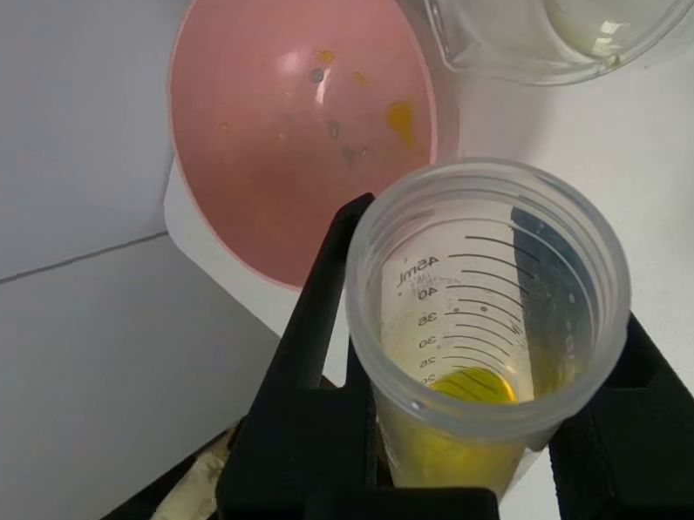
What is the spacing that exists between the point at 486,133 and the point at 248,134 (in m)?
0.13

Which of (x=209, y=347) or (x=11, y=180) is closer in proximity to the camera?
(x=11, y=180)

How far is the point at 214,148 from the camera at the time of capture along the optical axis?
29.7 centimetres

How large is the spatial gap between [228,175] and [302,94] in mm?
59

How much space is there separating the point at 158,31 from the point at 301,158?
0.12 m

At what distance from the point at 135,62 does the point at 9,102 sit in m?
0.07

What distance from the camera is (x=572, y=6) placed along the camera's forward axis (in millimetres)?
231

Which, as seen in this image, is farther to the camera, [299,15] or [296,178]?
[296,178]

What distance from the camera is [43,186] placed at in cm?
34.2

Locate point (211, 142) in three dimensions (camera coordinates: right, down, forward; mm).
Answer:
(-69, -61, 296)

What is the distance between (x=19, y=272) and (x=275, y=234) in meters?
0.18

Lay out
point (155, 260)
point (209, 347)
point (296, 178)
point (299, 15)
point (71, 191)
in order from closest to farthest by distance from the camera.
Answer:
point (299, 15), point (296, 178), point (71, 191), point (155, 260), point (209, 347)

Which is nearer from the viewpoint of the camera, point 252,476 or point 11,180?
point 252,476

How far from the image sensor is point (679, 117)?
0.22m

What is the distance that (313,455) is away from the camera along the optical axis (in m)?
0.07

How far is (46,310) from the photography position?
406 millimetres

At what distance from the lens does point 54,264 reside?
1.267 feet

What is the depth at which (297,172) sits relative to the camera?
1.033 feet

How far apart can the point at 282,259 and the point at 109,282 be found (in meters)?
0.21

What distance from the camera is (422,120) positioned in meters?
0.28

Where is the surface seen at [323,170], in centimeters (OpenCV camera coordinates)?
(-1.2, -5.0, 31.4)

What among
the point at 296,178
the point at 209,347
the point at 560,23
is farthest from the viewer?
the point at 209,347

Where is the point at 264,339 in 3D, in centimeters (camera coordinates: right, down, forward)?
(-10.4, 10.1, 74.4)
